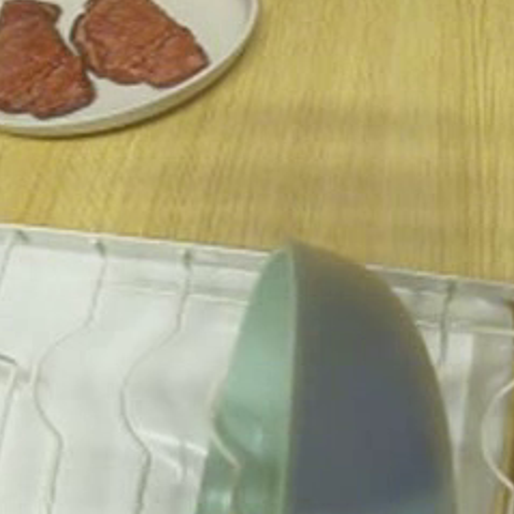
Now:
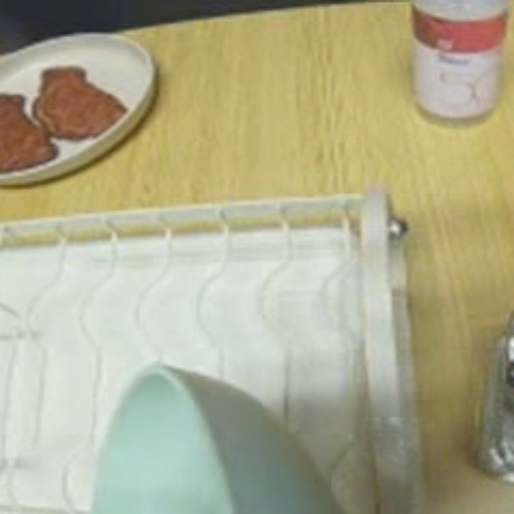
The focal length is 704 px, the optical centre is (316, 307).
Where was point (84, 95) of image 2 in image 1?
[149, 23]
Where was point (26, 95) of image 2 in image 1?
[66, 7]
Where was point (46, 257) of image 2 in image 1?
[64, 258]
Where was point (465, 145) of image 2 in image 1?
out of view
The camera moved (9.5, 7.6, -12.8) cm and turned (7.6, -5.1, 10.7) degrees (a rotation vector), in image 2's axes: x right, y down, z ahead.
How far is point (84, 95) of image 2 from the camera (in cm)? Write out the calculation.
Same point in image 1: (149, 23)
Lens distortion: too large to triangulate
Depth by eye ≈ 51.6 cm
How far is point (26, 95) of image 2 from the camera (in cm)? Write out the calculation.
Same point in image 1: (66, 7)
Lens distortion: too large to triangulate
Depth by eye ≈ 54.0 cm
